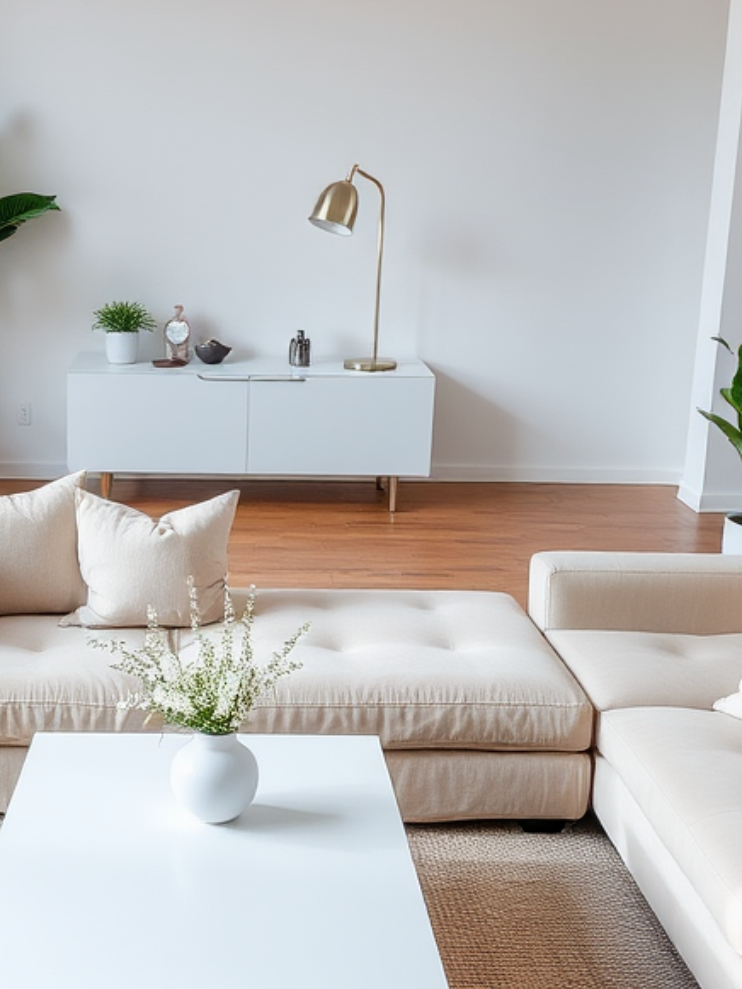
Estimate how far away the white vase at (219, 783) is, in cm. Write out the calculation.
Edge pixels: (214, 735), (214, 824)
Actual size ≈ 15.6 cm
Size in the image = 824 - 735 = 89 px
Focal length ≈ 1370 px
Depth = focal length · actual size / size in the image = 1370 · 15.6 / 89 = 240.1 cm
